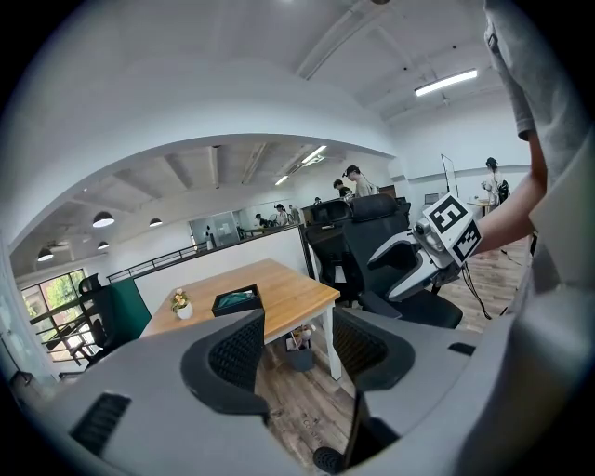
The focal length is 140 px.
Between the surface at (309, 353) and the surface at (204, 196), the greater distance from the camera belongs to the surface at (204, 196).
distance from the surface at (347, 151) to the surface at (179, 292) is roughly 556.1 centimetres
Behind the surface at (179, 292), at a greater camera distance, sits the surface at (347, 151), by 373.1 centimetres.
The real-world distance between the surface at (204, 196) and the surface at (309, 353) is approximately 695.0 centimetres.
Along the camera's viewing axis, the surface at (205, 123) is 111.0 centimetres out.
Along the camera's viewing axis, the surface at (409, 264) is 24.8 centimetres out.
